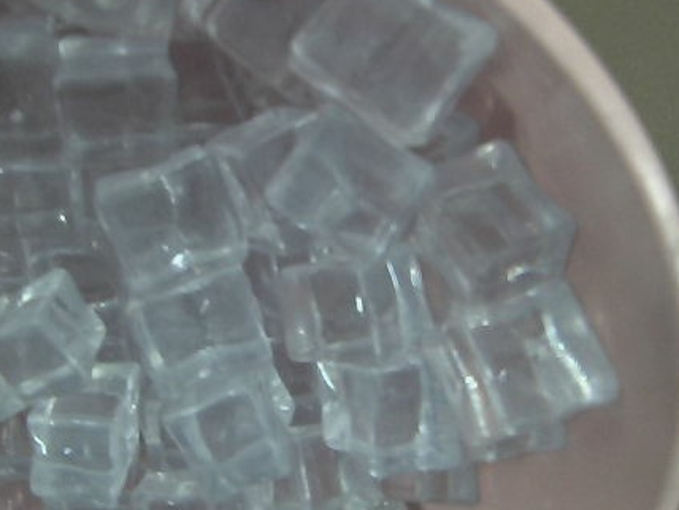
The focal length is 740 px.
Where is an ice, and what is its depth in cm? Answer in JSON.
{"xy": [383, 48], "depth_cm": 12.5}
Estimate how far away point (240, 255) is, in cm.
14.7
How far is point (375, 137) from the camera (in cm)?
13.4
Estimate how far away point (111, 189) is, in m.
0.144
